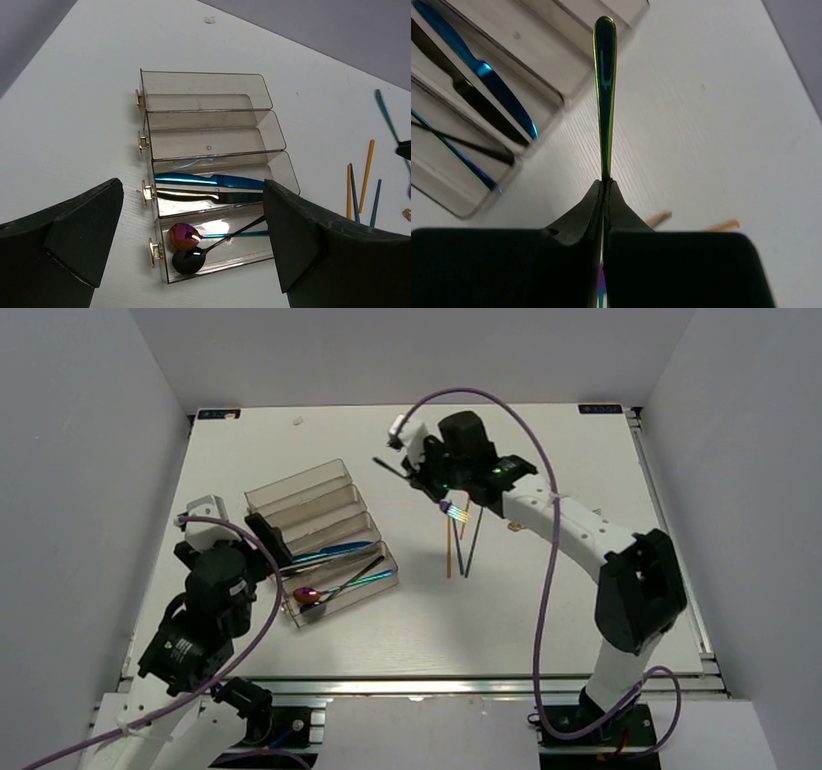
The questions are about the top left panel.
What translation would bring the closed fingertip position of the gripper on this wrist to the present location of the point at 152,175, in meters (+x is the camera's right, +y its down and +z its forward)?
(-0.059, 0.008, 0.192)

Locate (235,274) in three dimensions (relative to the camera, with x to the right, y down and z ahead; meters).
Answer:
(0.053, 0.179, 0.380)

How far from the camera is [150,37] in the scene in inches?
20.44

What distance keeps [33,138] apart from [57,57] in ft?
0.541

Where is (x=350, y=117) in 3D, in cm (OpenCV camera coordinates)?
(34.6, -8.9, 57.7)

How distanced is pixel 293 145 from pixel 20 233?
1.630ft

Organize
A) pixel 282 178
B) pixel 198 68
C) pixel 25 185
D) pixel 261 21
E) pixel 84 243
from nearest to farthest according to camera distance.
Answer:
pixel 84 243
pixel 25 185
pixel 282 178
pixel 198 68
pixel 261 21

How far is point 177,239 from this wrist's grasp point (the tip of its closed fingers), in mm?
223

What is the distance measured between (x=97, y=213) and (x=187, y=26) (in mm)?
547

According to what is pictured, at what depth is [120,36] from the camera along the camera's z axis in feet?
1.646

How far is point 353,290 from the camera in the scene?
6.3 cm

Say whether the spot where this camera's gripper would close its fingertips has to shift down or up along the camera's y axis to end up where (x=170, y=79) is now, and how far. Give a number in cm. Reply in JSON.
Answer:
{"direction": "up", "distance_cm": 15.2}

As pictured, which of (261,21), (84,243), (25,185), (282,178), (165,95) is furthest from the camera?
(261,21)

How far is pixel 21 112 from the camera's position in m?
0.394

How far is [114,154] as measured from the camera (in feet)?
1.329

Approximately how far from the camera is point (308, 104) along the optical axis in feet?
1.833

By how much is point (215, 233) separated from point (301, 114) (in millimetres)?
324

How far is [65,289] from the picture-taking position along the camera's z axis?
8.9 centimetres

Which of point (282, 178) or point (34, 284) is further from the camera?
point (282, 178)

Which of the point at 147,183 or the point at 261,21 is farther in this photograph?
the point at 261,21

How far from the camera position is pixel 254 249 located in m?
0.401

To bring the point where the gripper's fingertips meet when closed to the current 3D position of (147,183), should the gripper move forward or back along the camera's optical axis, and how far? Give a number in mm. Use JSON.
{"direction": "forward", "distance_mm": 252}

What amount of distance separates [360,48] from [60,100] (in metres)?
0.674

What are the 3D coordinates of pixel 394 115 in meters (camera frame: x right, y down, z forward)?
(0.482, -0.103, 0.619)

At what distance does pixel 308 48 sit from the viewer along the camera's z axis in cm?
63.5

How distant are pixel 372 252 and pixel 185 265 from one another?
0.320 m

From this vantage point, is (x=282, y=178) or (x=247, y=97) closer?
(x=282, y=178)
